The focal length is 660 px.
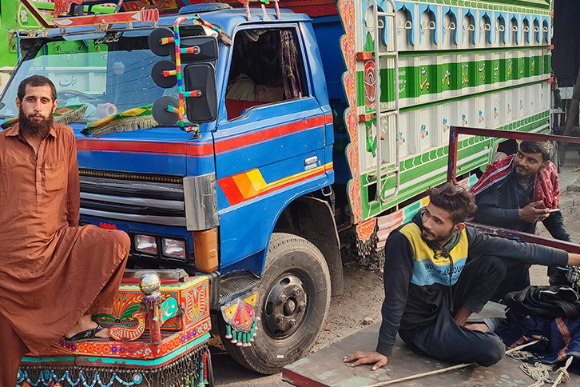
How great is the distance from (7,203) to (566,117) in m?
11.9

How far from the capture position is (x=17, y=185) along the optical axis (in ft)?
10.5

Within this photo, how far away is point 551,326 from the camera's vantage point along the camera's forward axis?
12.1ft

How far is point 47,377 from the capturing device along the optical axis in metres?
3.42

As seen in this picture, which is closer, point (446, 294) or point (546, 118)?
point (446, 294)

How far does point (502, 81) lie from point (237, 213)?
18.7 feet

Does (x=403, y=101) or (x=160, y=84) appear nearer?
(x=160, y=84)

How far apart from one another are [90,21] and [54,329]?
192 cm

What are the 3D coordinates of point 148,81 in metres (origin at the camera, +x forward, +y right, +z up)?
(3.90, -0.85, 0.68)

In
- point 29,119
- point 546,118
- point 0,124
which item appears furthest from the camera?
point 546,118

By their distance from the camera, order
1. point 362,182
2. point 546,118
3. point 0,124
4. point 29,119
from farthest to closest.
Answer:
point 546,118 → point 362,182 → point 0,124 → point 29,119

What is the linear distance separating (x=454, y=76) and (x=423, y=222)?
375 cm

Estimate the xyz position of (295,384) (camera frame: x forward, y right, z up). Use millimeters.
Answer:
(3360, 22, -958)

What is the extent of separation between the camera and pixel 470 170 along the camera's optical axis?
289 inches

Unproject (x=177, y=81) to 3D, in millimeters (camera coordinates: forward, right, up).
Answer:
(3645, -633, 628)

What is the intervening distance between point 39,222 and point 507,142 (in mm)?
5848

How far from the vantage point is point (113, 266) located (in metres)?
3.29

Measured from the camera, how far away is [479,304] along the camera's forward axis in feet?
12.1

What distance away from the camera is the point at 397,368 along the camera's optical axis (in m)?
3.49

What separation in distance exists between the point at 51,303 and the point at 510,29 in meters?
6.96

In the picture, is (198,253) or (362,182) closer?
(198,253)

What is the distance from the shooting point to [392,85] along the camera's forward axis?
5468 mm

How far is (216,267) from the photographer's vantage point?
11.9 ft
